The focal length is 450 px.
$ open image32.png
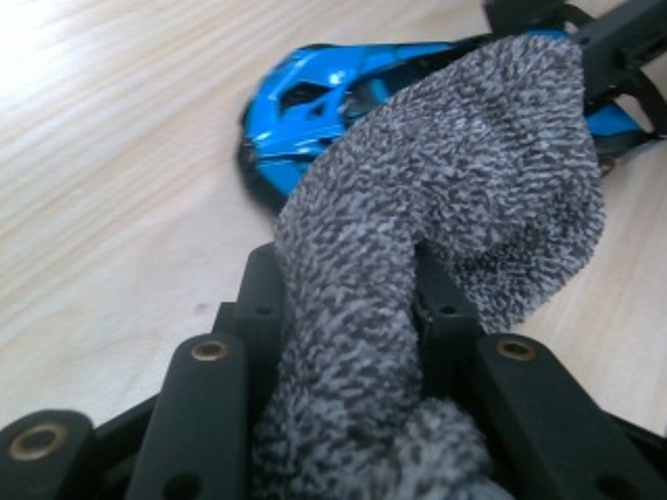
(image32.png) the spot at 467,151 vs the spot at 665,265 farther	spot at 665,265
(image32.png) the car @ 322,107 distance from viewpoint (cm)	14.8
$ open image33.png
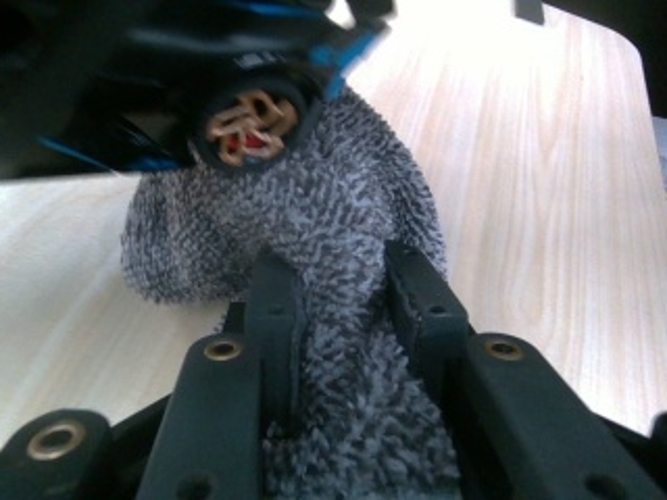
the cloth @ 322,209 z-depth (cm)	7.9
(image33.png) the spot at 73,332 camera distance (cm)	13.8
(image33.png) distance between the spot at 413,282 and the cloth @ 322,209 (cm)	2.0
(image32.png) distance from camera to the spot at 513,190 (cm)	8.8
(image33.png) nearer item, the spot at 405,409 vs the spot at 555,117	spot at 405,409
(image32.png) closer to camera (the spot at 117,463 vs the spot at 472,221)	spot at 117,463
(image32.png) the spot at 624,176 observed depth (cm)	20.2
